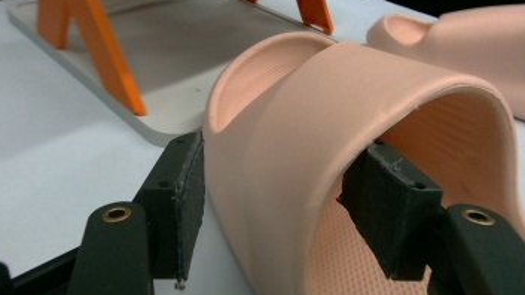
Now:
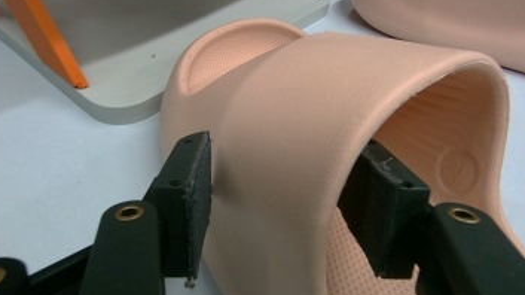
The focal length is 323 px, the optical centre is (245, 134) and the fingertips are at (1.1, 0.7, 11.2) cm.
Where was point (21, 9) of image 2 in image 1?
[95, 42]
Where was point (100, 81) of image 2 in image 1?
[154, 110]
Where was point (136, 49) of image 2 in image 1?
[183, 83]
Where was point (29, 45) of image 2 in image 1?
[96, 75]
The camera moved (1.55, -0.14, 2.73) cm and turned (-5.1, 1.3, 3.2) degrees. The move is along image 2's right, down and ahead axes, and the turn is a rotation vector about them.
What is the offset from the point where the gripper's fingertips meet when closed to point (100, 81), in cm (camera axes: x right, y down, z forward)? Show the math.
Match in image 1: (154, 110)
Lens distortion: small
With the camera's turn undone = (154, 110) rotated by (5.1, -1.3, -3.2) degrees = (143, 86)
Disparity in x = 143 − 100 = 43 px
Pixels from centre = 143 − 245 = -102 px
Depth = (focal length × move right − pixels from centre × move ahead) / disparity = (323 × 1.55 − (-102) × 2.73) / 43 = (500.65 − (-278.46)) / 43 = 779.11 / 43 = 18.1 cm
Right of the camera = (x − centre x) × depth / focal length = (100 − 245) × 18.1 / 323 = -8.1 cm
Down from the camera = (y − centre y) × depth / focal length = (81 − 134) × 18.1 / 323 = -3.0 cm
From the fingertips = (right, down, depth) − fingertips = (-8.1, -3.0, 18.1) − (1.1, 0.7, 11.2) = (-9.2, -3.7, 6.9) cm
Would closing now pinch that exact spot? no
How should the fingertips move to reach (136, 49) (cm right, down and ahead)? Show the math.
Match in image 1: (183, 83)
Lens distortion: small
With the camera's turn undone = (183, 83) rotated by (5.1, -1.3, -3.2) degrees = (171, 57)
Disparity in x = 171 − 136 = 35 px
Pixels from centre = 171 − 245 = -74 px
Depth = (focal length × move right − pixels from centre × move ahead) / disparity = (323 × 1.55 − (-74) × 2.73) / 35 = (500.65 − (-202.02)) / 35 = 702.67 / 35 = 20.1 cm
Right of the camera = (x − centre x) × depth / focal length = (136 − 245) × 20.1 / 323 = -6.8 cm
Down from the camera = (y − centre y) × depth / focal length = (49 − 134) × 20.1 / 323 = -5.3 cm
From the fingertips = (right, down, depth) − fingertips = (-6.8, -5.3, 20.1) − (1.1, 0.7, 11.2) = (-7.9, -6.0, 8.9) cm
Would closing now pinch that exact spot? no
